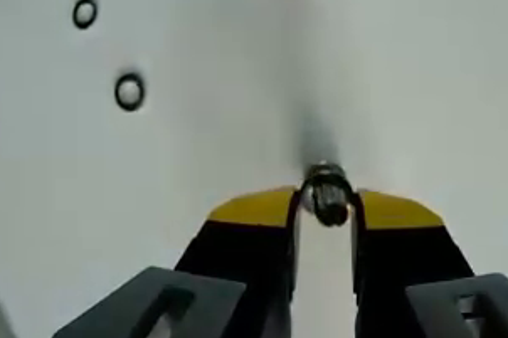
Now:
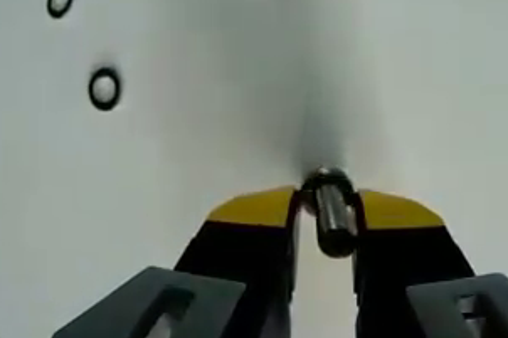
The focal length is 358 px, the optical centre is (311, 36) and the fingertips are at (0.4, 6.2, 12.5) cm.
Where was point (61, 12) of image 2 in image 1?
[86, 24]
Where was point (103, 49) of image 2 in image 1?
[127, 56]
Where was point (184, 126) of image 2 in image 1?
[200, 128]
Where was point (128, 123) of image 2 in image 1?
[149, 126]
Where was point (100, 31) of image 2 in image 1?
[123, 40]
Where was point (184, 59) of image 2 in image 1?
[200, 68]
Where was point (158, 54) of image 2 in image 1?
[175, 64]
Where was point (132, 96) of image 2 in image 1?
[153, 100]
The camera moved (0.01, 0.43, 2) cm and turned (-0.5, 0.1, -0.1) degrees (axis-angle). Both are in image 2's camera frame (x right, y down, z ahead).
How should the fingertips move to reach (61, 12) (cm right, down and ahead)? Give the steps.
In image 1: (86, 24)
Lens distortion: too large to triangulate
Depth: about 14.7 cm
Right of the camera: about -12.5 cm
Down from the camera: about -1.2 cm
Offset = (right, down, depth) - fingertips = (-12.5, -1.2, 14.7) - (0.4, 6.2, 12.5) = (-12.9, -7.4, 2.2) cm
Between the fingers? no
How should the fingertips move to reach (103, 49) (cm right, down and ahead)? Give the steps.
In image 1: (127, 56)
Lens distortion: too large to triangulate
Depth: about 14.3 cm
Right of the camera: about -9.5 cm
Down from the camera: about 0.6 cm
Offset = (right, down, depth) - fingertips = (-9.5, 0.6, 14.3) - (0.4, 6.2, 12.5) = (-9.9, -5.6, 1.8) cm
Between the fingers? no
